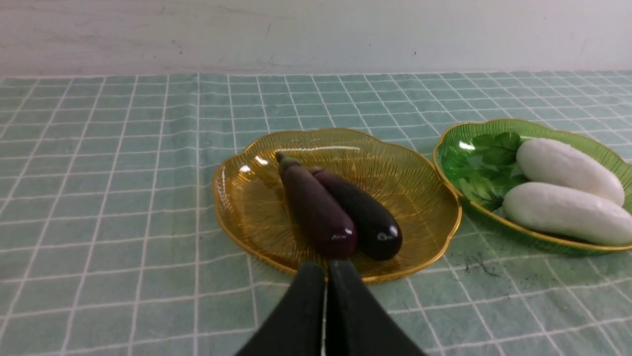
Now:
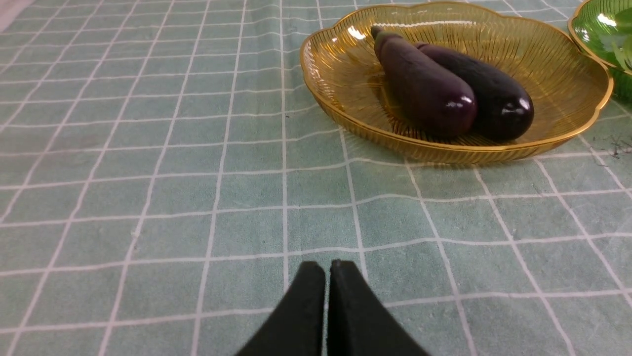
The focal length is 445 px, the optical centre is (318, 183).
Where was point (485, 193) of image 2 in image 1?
hidden
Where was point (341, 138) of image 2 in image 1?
[248, 261]
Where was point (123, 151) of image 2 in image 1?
[43, 281]
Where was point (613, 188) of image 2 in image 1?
[464, 301]
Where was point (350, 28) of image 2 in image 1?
[258, 154]
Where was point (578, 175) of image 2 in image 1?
[437, 289]
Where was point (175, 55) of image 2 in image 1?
[95, 170]
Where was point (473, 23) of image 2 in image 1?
[361, 149]
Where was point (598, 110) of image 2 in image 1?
[451, 235]
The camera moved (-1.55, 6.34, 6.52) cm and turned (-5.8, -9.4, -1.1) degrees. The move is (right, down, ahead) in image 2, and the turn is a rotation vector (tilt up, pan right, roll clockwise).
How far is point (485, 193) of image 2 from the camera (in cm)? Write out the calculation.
Same point in image 1: hidden, so can't triangulate
Estimated depth ≈ 30.6 cm
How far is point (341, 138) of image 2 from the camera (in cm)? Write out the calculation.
Same point in image 1: (248, 261)
Lens distortion: small
With the camera's turn undone = (248, 261) rotated by (5.8, 9.4, 1.1) degrees = (321, 214)
Disparity in y = 214 - 138 = 76 px
Pixels from centre = 214 - 183 = 31 px
Depth = (focal length · move down - pixels from centre · move ahead) / disparity = (445 · 6.34 - 31 · 6.52) / 76 = (2821.3 - 202.12) / 76 = 2619.18 / 76 = 34.5 cm
